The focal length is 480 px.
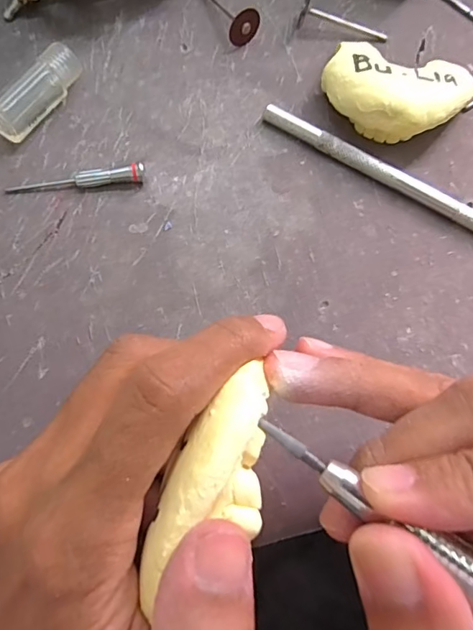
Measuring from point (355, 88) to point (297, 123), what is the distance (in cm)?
2.8

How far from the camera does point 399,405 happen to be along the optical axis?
132mm

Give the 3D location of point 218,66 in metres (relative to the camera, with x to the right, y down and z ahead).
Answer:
(-0.009, -0.122, 0.232)

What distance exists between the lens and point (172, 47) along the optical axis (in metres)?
0.233

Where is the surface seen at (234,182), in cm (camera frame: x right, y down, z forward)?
(-0.1, -6.0, 21.6)

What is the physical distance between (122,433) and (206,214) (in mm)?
125

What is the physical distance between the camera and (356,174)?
0.222 m

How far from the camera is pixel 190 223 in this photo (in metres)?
0.209

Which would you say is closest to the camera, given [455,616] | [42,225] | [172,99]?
[455,616]

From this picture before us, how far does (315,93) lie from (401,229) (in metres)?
0.079

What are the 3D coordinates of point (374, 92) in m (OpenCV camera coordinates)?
(0.059, -0.095, 0.204)

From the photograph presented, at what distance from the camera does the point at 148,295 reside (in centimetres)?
19.9

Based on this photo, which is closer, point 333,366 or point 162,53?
point 333,366

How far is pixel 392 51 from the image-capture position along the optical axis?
0.795ft

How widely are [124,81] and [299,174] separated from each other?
9.6cm

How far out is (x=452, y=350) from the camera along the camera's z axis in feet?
0.671

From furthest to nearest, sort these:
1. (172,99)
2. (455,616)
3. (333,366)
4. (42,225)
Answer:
(172,99), (42,225), (333,366), (455,616)

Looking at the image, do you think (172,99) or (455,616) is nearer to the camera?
(455,616)

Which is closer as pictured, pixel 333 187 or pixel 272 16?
pixel 333 187

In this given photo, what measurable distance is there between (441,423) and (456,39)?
222 mm

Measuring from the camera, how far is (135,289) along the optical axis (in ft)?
0.654

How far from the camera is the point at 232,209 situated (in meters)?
0.213
